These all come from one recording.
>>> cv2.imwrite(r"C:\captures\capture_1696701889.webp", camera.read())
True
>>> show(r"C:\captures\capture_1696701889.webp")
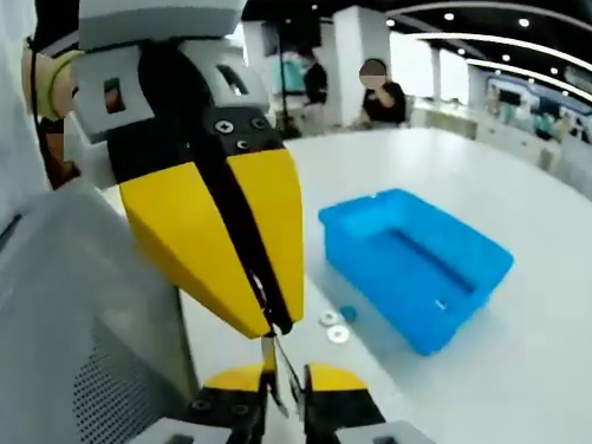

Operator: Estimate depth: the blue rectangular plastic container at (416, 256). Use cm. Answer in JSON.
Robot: {"result_cm": 25.4}
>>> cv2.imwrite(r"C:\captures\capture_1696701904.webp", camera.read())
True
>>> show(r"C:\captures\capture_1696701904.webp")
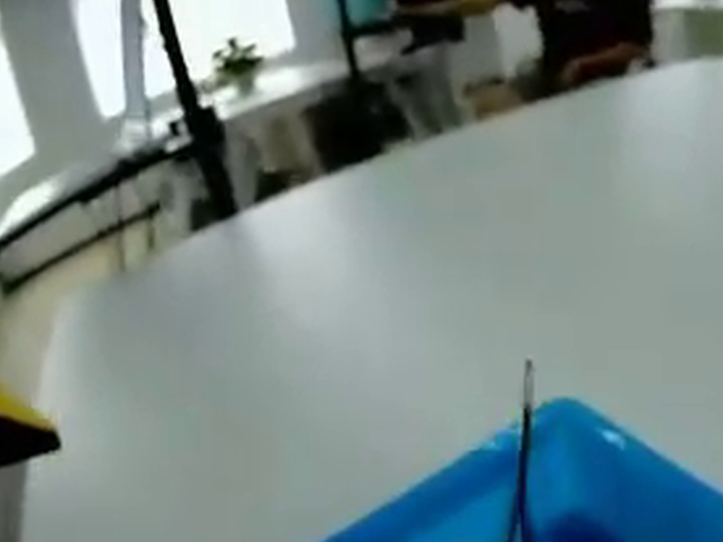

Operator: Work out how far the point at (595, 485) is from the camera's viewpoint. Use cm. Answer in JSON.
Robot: {"result_cm": 16.3}
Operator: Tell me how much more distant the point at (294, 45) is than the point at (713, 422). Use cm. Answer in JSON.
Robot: {"result_cm": 372.7}
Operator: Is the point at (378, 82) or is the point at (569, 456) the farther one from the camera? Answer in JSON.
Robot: {"result": "point at (378, 82)"}
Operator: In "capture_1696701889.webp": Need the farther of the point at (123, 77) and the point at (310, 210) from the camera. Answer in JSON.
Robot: {"result": "point at (310, 210)"}
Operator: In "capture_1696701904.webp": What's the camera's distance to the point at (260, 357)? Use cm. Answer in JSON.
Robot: {"result_cm": 36.3}
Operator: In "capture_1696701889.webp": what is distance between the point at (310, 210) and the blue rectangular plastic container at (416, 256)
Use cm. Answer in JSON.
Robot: {"result_cm": 17.0}
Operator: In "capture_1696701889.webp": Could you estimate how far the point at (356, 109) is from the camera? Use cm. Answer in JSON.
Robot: {"result_cm": 362.7}
